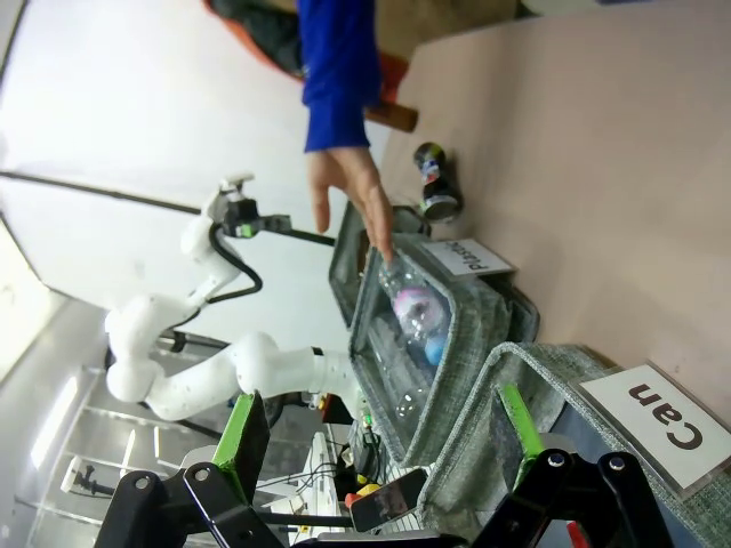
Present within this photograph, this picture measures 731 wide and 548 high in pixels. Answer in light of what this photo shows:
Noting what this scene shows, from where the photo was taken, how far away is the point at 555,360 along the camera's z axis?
11.36 inches

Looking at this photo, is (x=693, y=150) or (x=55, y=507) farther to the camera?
(x=55, y=507)

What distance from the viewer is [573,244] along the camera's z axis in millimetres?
374

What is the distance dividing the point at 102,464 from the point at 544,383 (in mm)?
3686

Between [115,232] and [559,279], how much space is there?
5.136 feet

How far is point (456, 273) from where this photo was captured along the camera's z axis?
443mm

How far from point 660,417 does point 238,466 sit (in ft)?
0.800

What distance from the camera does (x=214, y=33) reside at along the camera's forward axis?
1090mm

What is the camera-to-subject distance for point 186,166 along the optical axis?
1.301 meters

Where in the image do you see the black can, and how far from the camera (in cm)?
(436, 194), 59.4 cm

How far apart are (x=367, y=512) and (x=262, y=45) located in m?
1.239

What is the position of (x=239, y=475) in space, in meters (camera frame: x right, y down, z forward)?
(-0.039, 0.060, 0.115)

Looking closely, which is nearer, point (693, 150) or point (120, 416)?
point (693, 150)

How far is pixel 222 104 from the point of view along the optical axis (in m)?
1.221

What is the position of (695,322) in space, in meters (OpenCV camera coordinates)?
(0.236, 0.030, 0.233)

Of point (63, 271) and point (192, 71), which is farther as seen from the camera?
point (63, 271)

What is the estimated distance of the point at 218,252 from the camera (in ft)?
3.123

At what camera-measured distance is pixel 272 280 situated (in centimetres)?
168.4
